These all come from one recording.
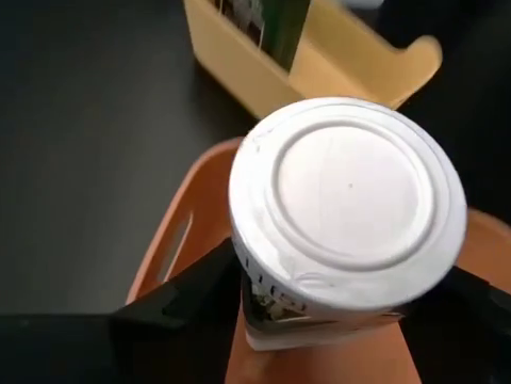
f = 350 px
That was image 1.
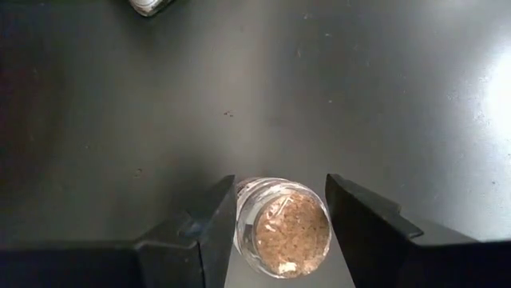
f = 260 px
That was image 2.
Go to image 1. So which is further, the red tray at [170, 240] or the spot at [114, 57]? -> the spot at [114, 57]
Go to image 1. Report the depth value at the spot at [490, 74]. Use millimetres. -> 321mm
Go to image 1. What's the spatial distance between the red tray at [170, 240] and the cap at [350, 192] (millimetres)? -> 84mm
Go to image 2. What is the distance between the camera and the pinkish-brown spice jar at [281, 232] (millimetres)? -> 98mm
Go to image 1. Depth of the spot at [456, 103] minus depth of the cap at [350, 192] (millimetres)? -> 222mm
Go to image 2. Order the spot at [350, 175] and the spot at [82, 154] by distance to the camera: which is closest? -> the spot at [82, 154]
